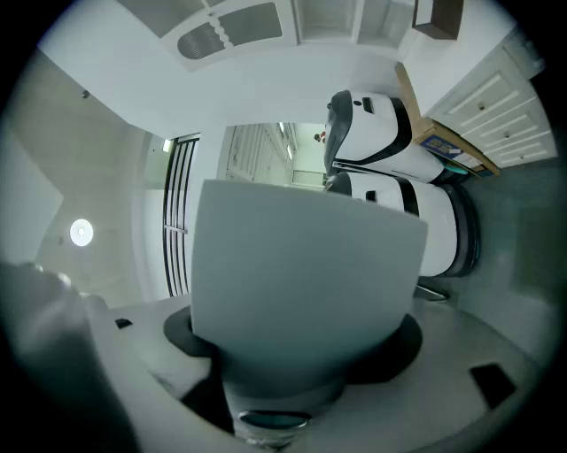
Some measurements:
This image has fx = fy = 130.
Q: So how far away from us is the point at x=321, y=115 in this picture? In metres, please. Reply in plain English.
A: Relative to the camera, the point at x=321, y=115 sits at a depth of 1.232 m.
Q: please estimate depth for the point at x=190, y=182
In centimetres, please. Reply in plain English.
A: The camera is separated from the point at x=190, y=182 by 199.9 cm.
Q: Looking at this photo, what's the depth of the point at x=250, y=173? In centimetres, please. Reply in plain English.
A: Measured from the camera, the point at x=250, y=173 is 282.4 cm away.
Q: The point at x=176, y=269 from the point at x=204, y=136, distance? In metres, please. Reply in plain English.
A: The straight-line distance between the point at x=176, y=269 and the point at x=204, y=136 is 2.497 m.
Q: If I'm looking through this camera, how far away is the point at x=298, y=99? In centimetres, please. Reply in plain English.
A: Measured from the camera, the point at x=298, y=99 is 103.8 cm away.
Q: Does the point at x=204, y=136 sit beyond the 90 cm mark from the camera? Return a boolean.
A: true
